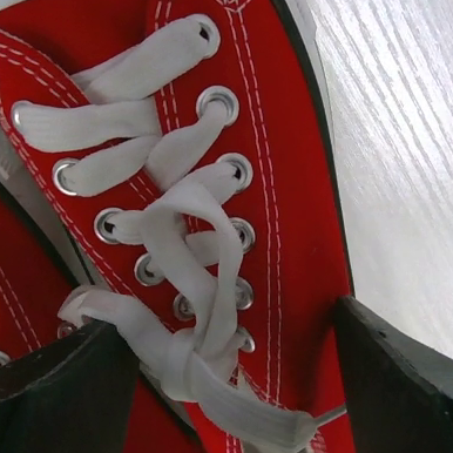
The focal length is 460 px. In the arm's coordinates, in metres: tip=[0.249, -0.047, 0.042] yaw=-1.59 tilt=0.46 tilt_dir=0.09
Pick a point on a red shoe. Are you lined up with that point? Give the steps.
Red shoe: pixel (188, 49)
Where the gripper would land: (238, 304)
Offset right in the picture ≈ -0.009 m
Offset up in the picture ≈ 0.077 m
Picture right, in the arm's axes = (cos(yaw), sin(yaw)) = (cos(-1.59), sin(-1.59)) = (-0.019, -1.000)
Picture up, in the arm's axes = (-sin(yaw), cos(yaw)) = (1.000, -0.019)
Move = offset right × picture right + offset up × picture up = -0.009 × (-0.019, -1.000) + 0.077 × (1.000, -0.019) = (0.077, 0.008) m
Target = tip + move = (0.249, -0.047) + (0.077, 0.008) = (0.326, -0.039) m
Length of the move = √(0.077² + 0.008²) = 0.077 m
Lined up (within 0.02 m)? 0.077 ≥ 0.02, so no
